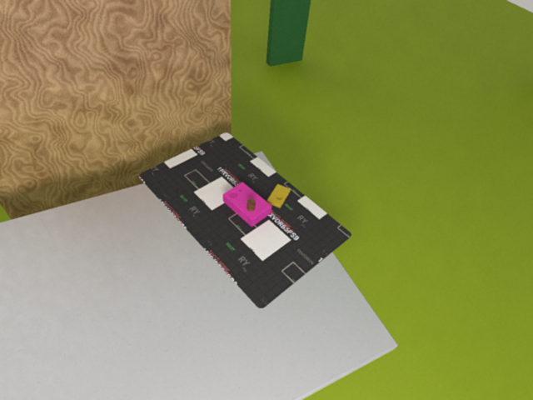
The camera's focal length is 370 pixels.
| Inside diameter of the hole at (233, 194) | 2.8 centimetres |
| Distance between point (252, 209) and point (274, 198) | 10.2 centimetres |
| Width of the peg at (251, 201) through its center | 2.4 centimetres |
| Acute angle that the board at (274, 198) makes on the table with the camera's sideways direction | 65 degrees |
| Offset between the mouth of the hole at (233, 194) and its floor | 0.5 centimetres |
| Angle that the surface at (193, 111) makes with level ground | 90 degrees |
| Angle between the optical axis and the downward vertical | 42 degrees |
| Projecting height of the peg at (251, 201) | 2.8 centimetres |
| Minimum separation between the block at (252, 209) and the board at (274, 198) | 1.8 centimetres |
